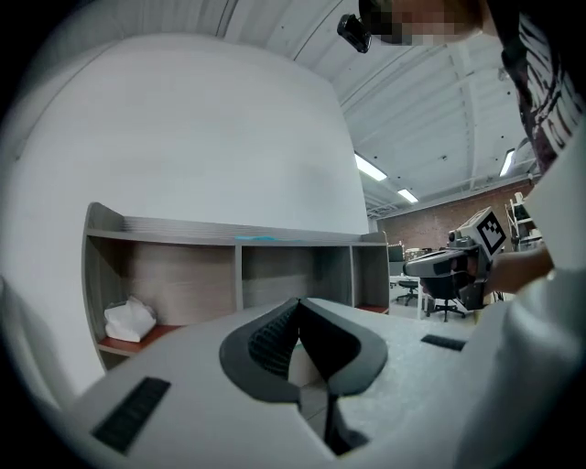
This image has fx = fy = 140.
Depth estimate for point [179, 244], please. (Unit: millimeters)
about 201 millimetres
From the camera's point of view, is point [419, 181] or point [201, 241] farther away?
point [419, 181]
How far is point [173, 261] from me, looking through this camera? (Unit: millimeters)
about 270 millimetres
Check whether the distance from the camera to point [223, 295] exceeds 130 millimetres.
yes
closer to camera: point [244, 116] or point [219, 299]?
point [219, 299]
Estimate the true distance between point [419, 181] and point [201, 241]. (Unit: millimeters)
about 4500 millimetres
